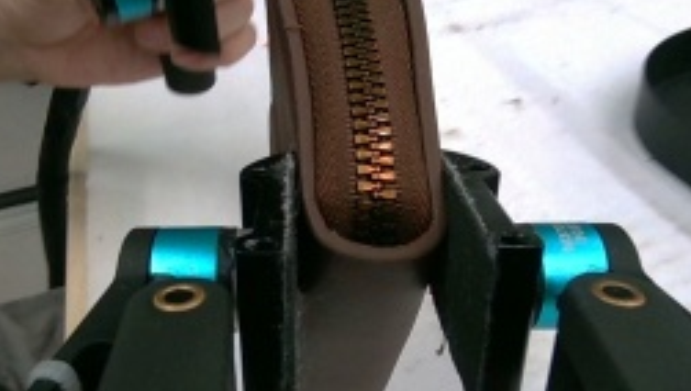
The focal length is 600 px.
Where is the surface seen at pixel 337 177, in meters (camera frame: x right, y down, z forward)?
(-0.002, -0.003, 0.103)

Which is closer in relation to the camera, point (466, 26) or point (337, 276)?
point (337, 276)

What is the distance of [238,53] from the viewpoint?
0.28 m

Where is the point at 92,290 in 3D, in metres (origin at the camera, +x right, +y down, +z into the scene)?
(-0.119, 0.045, 0.274)

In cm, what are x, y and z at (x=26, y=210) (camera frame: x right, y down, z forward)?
(-82.2, 3.9, 149.7)

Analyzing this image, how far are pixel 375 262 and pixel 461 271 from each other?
1.3cm

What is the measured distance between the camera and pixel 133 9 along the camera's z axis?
15.9 cm

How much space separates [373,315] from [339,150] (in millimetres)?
30

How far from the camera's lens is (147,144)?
0.38 metres

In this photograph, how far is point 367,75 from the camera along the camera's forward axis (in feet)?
0.36

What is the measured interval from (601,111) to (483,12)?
0.17m

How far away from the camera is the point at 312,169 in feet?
0.34

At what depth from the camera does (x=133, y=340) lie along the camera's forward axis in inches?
2.52

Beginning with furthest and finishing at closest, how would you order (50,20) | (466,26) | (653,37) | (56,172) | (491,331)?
(466,26), (653,37), (56,172), (50,20), (491,331)

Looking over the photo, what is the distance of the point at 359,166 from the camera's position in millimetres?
104

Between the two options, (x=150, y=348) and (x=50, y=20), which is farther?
(x=50, y=20)

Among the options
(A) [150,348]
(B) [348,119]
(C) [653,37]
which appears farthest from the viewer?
(C) [653,37]

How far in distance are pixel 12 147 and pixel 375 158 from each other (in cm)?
194.8

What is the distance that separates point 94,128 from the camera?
1.320ft

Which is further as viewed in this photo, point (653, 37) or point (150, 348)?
point (653, 37)

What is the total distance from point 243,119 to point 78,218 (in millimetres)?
121

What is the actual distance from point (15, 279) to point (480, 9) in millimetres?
1217

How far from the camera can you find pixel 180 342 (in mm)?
64
